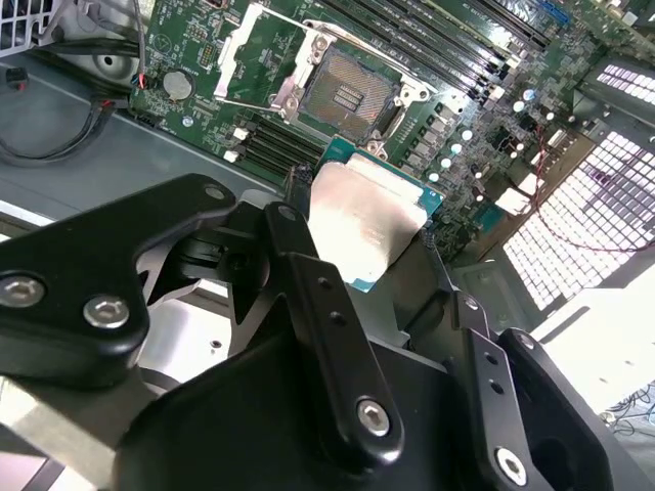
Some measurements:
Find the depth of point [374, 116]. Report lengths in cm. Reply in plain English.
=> That's 30 cm.
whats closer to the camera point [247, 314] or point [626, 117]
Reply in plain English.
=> Point [247, 314], by the look of it.
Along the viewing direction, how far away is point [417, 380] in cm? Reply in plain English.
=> Depth: 9 cm.
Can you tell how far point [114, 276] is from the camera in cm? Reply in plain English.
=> I'd estimate 7 cm.
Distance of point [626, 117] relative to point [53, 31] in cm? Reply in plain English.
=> Straight line: 40 cm.
